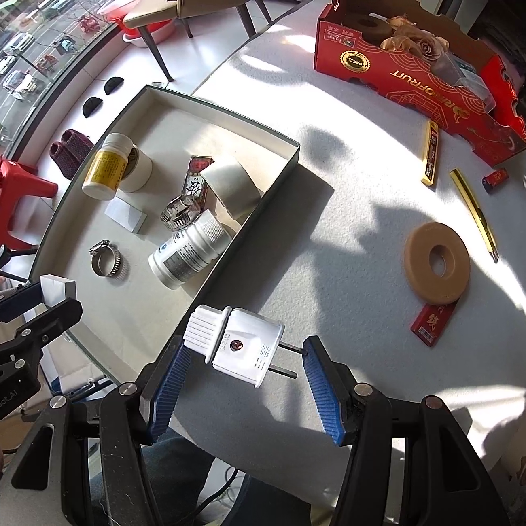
How wide must the gripper open to fit around the white plug @ (x=240, y=342) (inches)? Format: JSON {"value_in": 1.6}
Which is nearer in depth, the tape roll @ (x=444, y=289) or the shiny metal hose clamp @ (x=100, y=251)? Format: JSON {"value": "tape roll"}
What's the as-the-crow-flies distance from the shiny metal hose clamp @ (x=100, y=251) to the tape roll @ (x=444, y=289) (inches)? Format: JSON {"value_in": 14.0}
